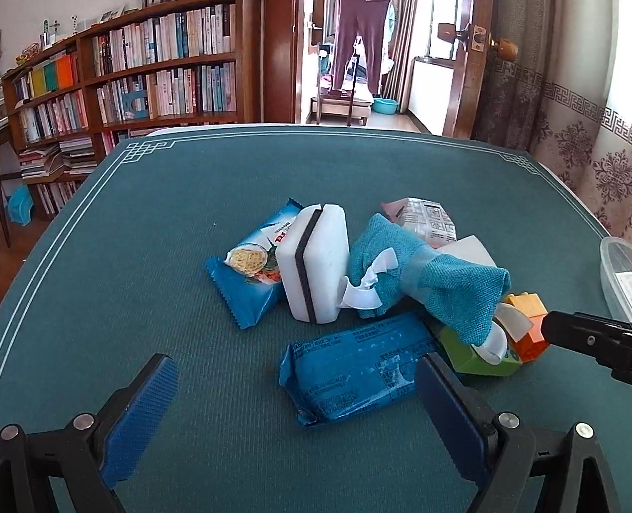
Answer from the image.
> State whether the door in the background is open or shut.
Open
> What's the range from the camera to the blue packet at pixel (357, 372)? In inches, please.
5.7 inches
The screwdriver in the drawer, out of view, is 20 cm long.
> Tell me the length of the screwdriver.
The screwdriver is 20 cm long.
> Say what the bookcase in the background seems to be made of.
Brown wood
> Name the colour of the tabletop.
Dark green
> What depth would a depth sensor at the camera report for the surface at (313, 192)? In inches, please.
12.1 inches
